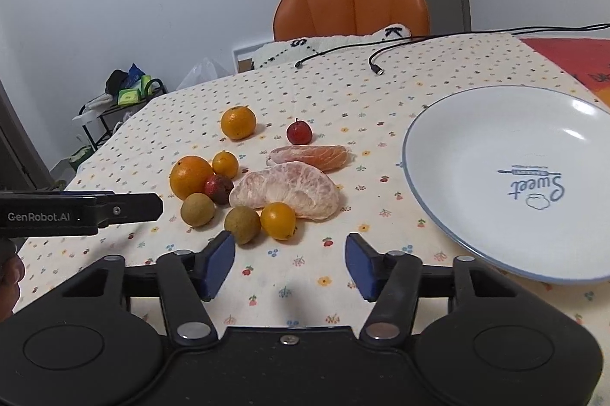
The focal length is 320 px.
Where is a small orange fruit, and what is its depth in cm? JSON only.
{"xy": [190, 174], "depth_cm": 26.9}
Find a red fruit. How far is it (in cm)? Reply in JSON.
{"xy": [218, 186], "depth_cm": 26.2}
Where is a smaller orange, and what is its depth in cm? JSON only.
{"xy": [226, 165], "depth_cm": 29.1}
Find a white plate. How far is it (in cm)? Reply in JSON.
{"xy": [518, 173], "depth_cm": 20.0}
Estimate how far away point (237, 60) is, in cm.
176.2
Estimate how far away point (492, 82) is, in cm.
32.9
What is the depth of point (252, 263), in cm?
21.0
